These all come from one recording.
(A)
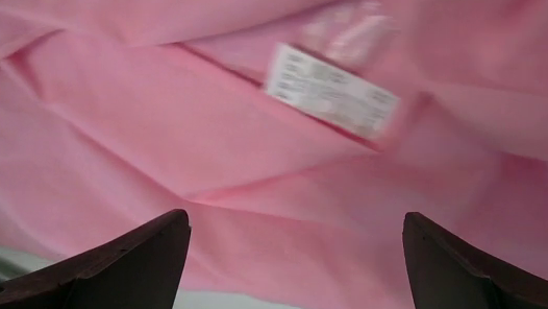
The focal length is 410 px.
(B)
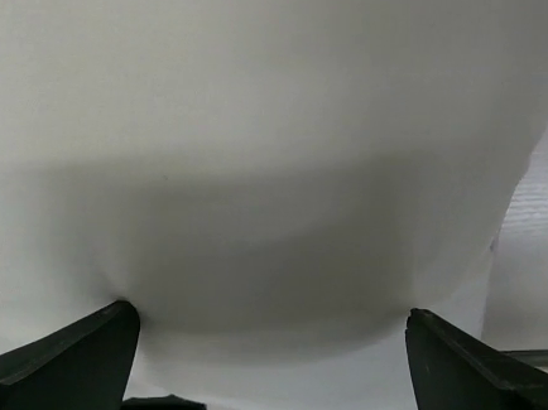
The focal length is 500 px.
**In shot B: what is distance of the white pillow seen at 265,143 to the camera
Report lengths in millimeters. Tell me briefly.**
The camera is separated from the white pillow seen at 265,143 by 125 mm.

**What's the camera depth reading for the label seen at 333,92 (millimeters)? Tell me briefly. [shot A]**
The label seen at 333,92 lies at roughly 226 mm from the camera.

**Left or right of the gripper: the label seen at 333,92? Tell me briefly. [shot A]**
The lateral correction needed for the label seen at 333,92 is to the right.

